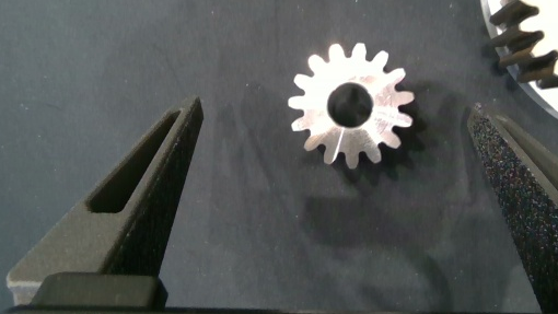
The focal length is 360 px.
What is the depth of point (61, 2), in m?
0.16
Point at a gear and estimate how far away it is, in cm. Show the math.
Location: (346, 71)
Endpoints: (289, 106), (399, 106)
Span in the image = 399 − 289 = 110 px
Physical span ≈ 3.8 cm
Distance from the camera = focal length × physical span / span in the image = 360 × 3.8 / 110 = 12.4 cm
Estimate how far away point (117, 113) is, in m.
0.16
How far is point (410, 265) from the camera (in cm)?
14.6
